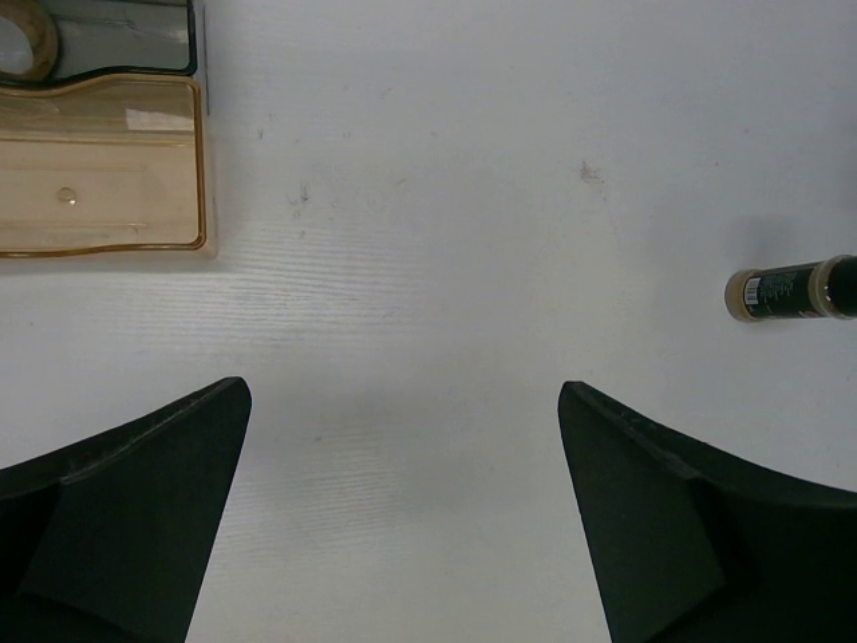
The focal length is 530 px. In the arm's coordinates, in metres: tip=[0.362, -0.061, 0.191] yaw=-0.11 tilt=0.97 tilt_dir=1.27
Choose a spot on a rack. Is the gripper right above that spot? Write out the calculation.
Rack: pixel (101, 161)
Going straight down, the gripper lands at: (338, 373)
Error right in the image: about -0.134 m
Error up in the image: about 0.117 m
Image right, in the arm's axes = (cos(yaw), sin(yaw)) = (cos(-0.11), sin(-0.11)) = (0.994, -0.110)
Image up, in the arm's axes = (-sin(yaw), cos(yaw)) = (0.110, 0.994)
Move = error right * image right + error up * image up = -0.134 * (0.994, -0.110) + 0.117 * (0.110, 0.994) = (-0.120, 0.131) m
Goal = tip + move = (0.362, -0.061) + (-0.120, 0.131) = (0.242, 0.070) m
Distance to move = sqrt((-0.120)^2 + 0.131^2) = 0.178 m
Lined up (within 0.02 m)? 0.178 >= 0.02, so no
